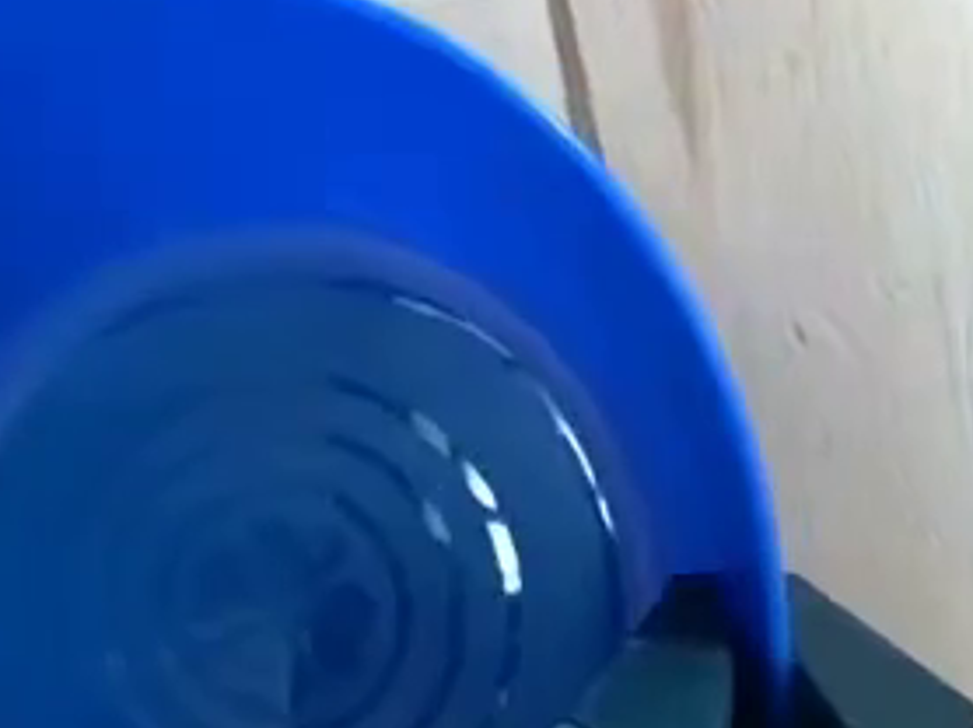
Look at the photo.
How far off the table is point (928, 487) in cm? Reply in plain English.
Measured up from the table, point (928, 487) is at 0.0 centimeters.

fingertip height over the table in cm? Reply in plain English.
The tool tip's height over the table is 2.5 centimeters.

